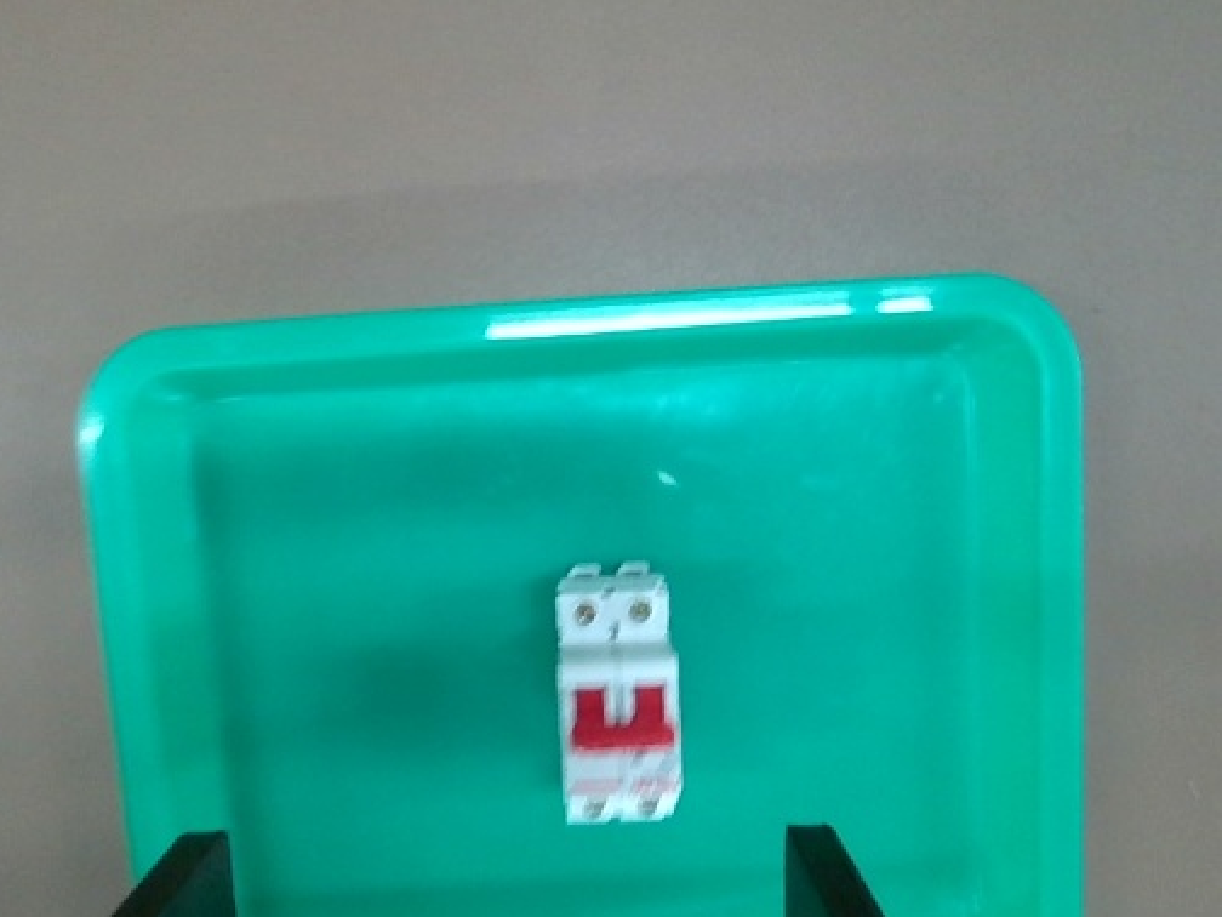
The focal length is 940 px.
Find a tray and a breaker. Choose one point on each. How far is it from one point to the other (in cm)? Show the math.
Tray: at (277, 549), depth ≈ 34.3 cm
Breaker: at (619, 726), depth ≈ 28.1 cm
Difference in the image plane ≈ 13.2 cm
Depth difference = 34.3 - 28.1 = 6.2 cm
Straight-line distance = sqrt(difference in the image plane^2 + depth difference^2) = sqrt(13.2^2 + 6.2^2) = 14.6 cm
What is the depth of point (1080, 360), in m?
0.332
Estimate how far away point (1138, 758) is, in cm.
34.9
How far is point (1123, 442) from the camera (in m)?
0.335
